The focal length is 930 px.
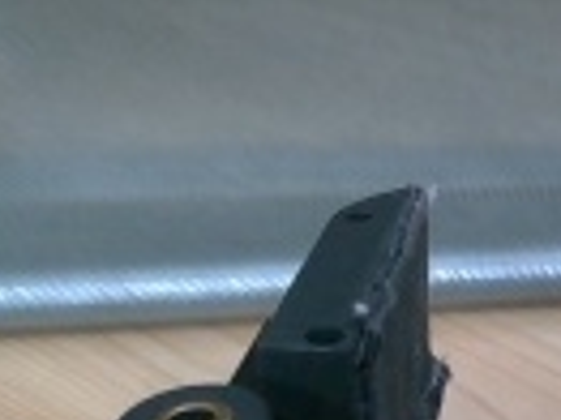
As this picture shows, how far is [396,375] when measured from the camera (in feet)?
0.274

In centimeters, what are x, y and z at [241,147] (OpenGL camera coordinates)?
(-0.7, 1.3, -20.1)

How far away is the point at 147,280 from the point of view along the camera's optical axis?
17.6 centimetres

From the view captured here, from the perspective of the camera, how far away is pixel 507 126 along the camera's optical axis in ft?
0.656

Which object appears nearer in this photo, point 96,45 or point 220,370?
point 220,370

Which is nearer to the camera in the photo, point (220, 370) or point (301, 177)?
point (220, 370)

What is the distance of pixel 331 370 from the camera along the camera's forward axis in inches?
2.93

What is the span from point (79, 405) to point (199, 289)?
27 millimetres

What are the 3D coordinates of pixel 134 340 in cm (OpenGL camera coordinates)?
(-2.4, -2.3, -17.2)

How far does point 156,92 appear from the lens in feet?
0.706

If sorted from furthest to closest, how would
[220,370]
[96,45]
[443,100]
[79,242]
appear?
[96,45] → [443,100] → [79,242] → [220,370]

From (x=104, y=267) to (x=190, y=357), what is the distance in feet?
0.080

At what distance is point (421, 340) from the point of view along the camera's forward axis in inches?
3.79

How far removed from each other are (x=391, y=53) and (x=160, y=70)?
2.01 inches

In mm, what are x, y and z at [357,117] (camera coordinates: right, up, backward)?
(17, 20, -205)

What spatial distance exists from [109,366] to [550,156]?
3.76 inches

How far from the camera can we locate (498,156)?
0.636 ft

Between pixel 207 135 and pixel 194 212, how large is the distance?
0.022 meters

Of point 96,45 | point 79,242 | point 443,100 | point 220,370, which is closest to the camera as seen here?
point 220,370

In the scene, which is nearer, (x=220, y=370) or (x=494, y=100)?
(x=220, y=370)

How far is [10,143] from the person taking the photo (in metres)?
0.207

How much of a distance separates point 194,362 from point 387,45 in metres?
0.093

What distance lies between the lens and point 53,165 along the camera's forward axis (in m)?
0.202
